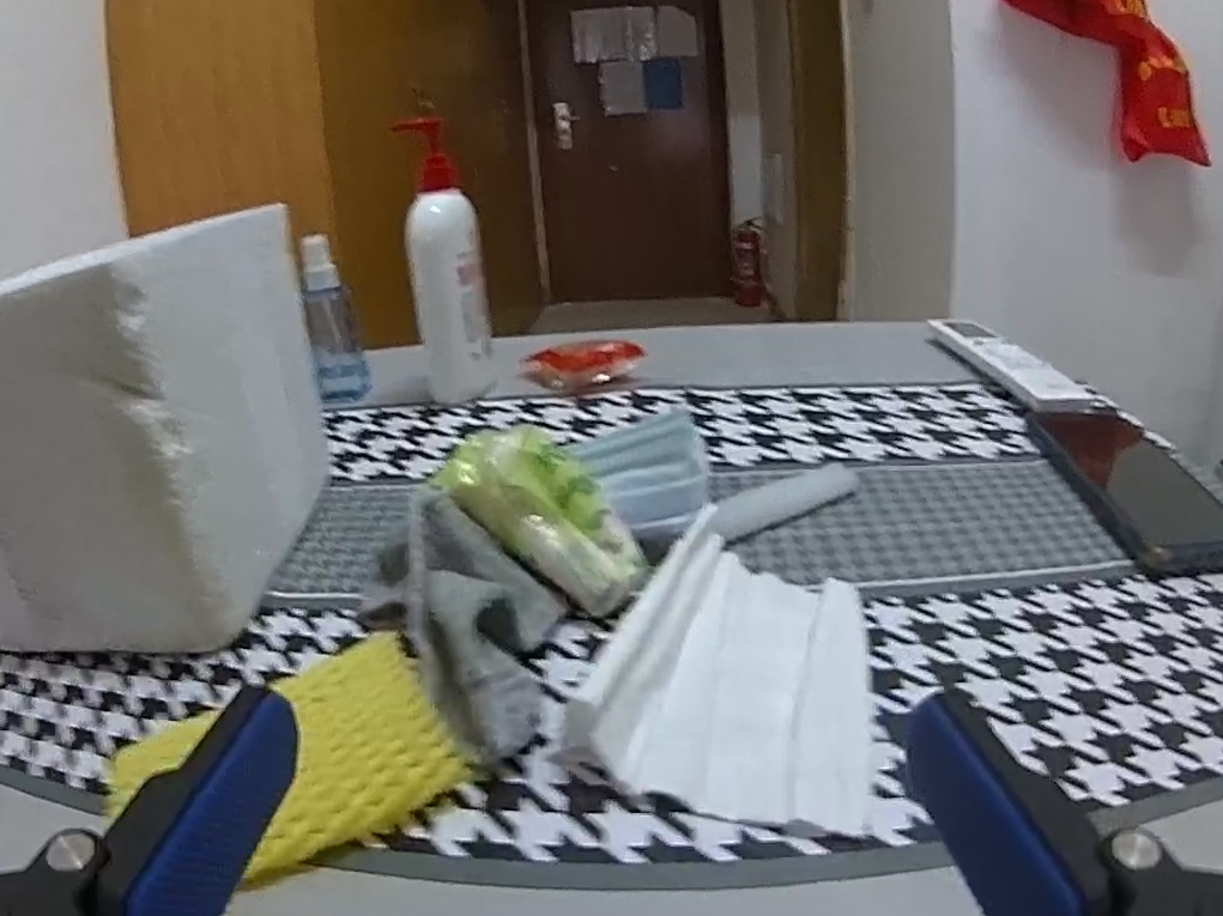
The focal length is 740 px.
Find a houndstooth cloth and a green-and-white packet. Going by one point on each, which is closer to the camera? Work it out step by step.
Houndstooth cloth: pixel (1139, 686), depth ≈ 20.3 cm
Green-and-white packet: pixel (546, 507), depth ≈ 27.4 cm
Depths: 20.3 < 27.4
Answer: houndstooth cloth
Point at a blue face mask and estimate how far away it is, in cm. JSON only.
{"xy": [648, 465], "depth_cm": 30.5}
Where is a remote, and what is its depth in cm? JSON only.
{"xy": [1007, 363], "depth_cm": 46.0}
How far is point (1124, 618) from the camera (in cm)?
23.7
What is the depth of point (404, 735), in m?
0.203
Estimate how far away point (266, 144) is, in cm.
136.1
